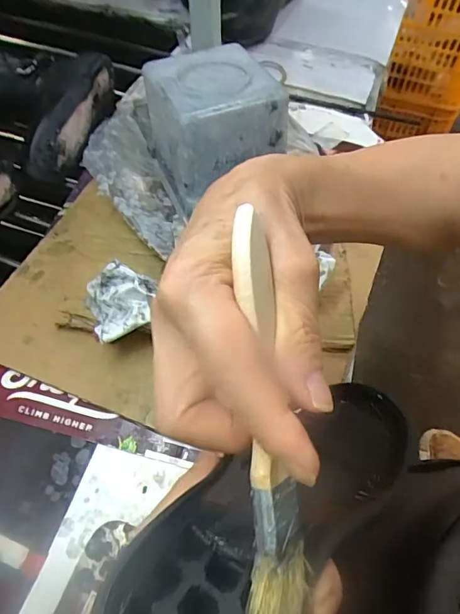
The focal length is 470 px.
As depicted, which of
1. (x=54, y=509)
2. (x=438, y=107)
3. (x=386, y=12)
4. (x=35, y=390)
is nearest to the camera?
(x=54, y=509)

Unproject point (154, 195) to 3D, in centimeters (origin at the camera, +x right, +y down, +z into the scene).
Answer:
(-7.9, -11.5, 48.9)

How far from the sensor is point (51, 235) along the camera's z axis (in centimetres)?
47.9

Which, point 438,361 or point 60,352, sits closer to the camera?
point 60,352

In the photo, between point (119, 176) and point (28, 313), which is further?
point (119, 176)

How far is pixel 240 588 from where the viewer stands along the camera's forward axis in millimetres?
170

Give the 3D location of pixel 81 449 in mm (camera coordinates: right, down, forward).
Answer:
(-115, 110, 363)

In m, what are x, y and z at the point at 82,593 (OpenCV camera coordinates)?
(-0.100, 0.194, 0.318)

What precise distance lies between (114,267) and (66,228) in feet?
0.46

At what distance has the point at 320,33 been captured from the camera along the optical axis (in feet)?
2.56

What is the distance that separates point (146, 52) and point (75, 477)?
71.6 centimetres

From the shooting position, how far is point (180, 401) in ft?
0.58

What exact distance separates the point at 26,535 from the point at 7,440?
74 millimetres

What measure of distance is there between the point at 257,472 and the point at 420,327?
3.864 ft

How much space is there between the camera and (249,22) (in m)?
0.65

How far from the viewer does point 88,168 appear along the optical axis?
0.49 metres

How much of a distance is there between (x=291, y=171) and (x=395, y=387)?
3.775 ft

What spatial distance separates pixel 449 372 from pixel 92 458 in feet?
3.67

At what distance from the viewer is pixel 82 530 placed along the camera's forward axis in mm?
334

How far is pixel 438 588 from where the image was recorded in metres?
0.28

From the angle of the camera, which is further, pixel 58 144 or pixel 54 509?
pixel 58 144

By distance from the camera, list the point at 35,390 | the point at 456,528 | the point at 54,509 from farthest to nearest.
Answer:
the point at 35,390 > the point at 54,509 > the point at 456,528

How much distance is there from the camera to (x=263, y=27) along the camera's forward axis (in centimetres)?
72.2
